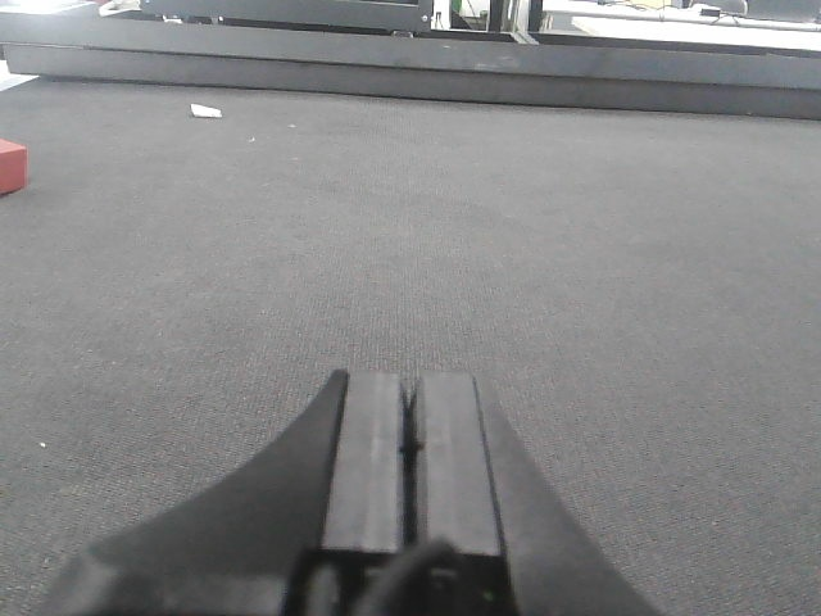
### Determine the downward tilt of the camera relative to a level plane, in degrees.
31

